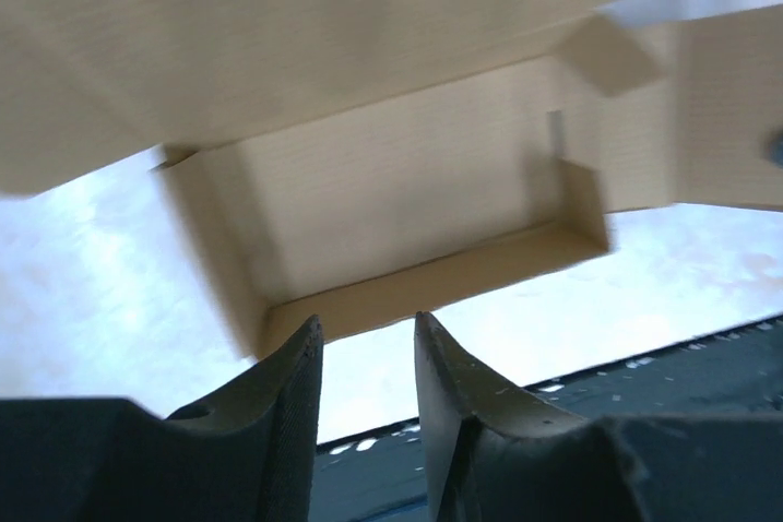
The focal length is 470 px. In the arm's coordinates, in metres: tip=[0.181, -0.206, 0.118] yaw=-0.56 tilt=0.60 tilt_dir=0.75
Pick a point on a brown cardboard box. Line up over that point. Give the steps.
Brown cardboard box: at (391, 133)
Where the gripper would land: (336, 239)
Gap right in the picture: about 0.029 m
Gap up in the picture: about 0.055 m
Picture right, in the arm's axes = (cos(yaw), sin(yaw)) = (cos(-0.56), sin(-0.56)) = (0.847, -0.531)
Picture up, in the arm's axes = (-sin(yaw), cos(yaw)) = (0.531, 0.847)
Move = gap right * picture right + gap up * picture up = 0.029 * (0.847, -0.531) + 0.055 * (0.531, 0.847) = (0.054, 0.031) m
New position = tip + move = (0.181, -0.206) + (0.054, 0.031) = (0.235, -0.175) m
Length of the move = sqrt(0.054^2 + 0.031^2) = 0.062 m
Already lined up (within 0.02 m)? 0.062 >= 0.02, so no
